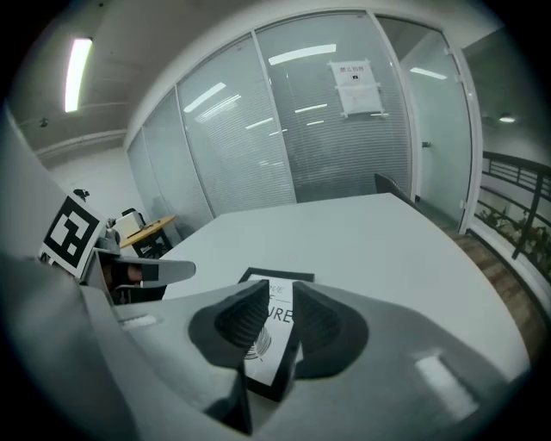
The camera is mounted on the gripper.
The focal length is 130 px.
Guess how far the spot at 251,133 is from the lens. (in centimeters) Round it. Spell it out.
one hundred seven centimetres

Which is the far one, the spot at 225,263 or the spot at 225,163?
the spot at 225,163

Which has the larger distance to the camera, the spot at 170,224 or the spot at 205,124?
the spot at 170,224

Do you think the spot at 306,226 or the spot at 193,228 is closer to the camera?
the spot at 306,226

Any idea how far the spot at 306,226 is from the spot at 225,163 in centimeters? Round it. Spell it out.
one hundred twenty-one centimetres

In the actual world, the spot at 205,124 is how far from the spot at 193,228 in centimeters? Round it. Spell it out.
one hundred fifty-five centimetres

